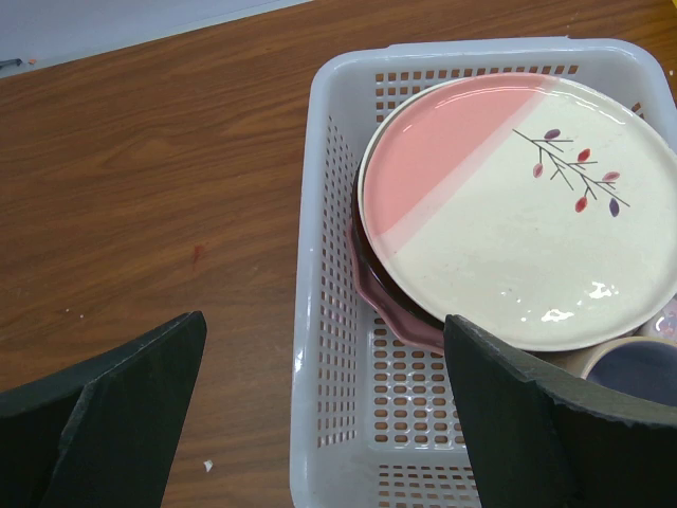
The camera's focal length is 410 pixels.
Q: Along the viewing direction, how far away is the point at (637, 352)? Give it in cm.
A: 22.7
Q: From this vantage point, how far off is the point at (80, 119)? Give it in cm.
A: 47.0
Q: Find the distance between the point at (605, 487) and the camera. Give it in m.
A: 0.060
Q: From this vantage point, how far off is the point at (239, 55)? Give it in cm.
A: 48.1
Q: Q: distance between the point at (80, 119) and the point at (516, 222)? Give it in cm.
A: 48.3
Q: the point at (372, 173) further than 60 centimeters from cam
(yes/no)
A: no
